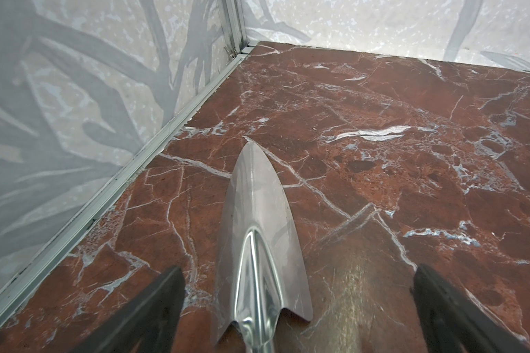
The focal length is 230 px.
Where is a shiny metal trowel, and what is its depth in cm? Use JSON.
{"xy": [255, 227], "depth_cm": 16.4}
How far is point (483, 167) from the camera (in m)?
0.225
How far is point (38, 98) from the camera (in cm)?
21.2
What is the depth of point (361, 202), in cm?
20.3
